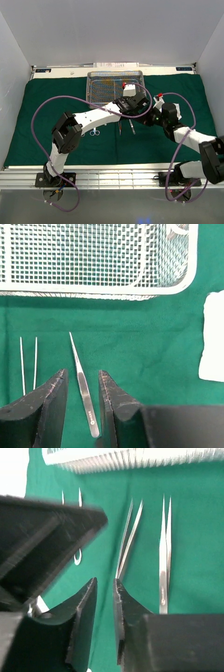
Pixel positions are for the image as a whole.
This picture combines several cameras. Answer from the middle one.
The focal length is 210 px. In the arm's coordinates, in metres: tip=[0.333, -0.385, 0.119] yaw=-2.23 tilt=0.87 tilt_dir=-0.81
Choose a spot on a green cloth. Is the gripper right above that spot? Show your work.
Green cloth: pixel (146, 355)
Going straight down, the gripper lands at: (71, 363)
Gap right in the image ~ 0.094 m
Gap up in the image ~ 0.009 m
Image right, in the arm's axes = (cos(yaw), sin(yaw)) = (cos(-2.23), sin(-2.23)) = (-0.612, -0.790)
Image up, in the arm's axes = (-sin(yaw), cos(yaw)) = (0.790, -0.612)
Move = gap right * image right + gap up * image up = 0.094 * (-0.612, -0.790) + 0.009 * (0.790, -0.612) = (-0.050, -0.080) m
New position = tip + move = (0.333, -0.385) + (-0.050, -0.080) = (0.283, -0.465) m
Distance to move = sqrt((-0.050)**2 + (-0.080)**2) = 0.094 m
Lined up (within 0.02 m)? 0.094 >= 0.02, so no
